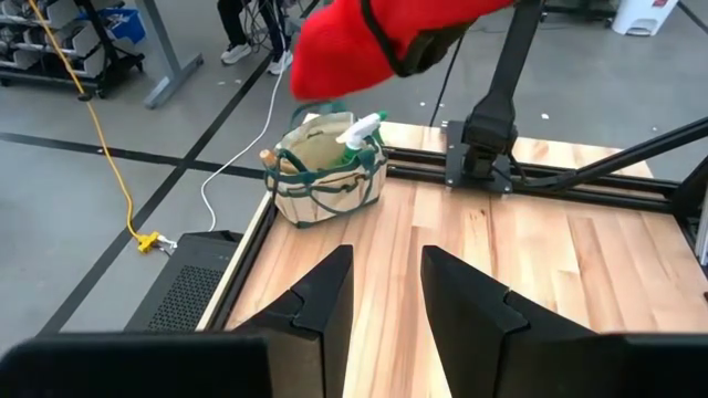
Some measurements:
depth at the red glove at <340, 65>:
19.6cm
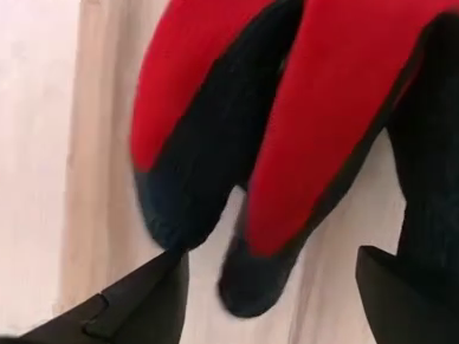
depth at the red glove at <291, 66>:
7.5cm
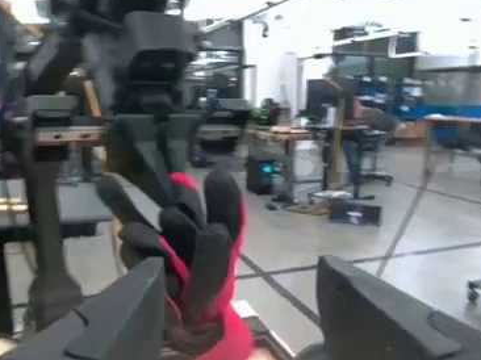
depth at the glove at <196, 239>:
28.1cm
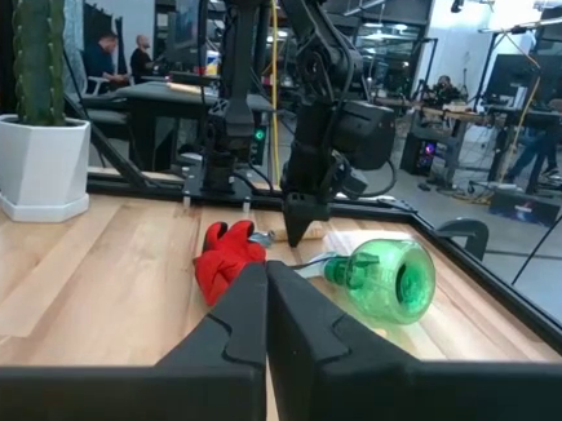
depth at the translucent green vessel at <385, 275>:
42.0cm
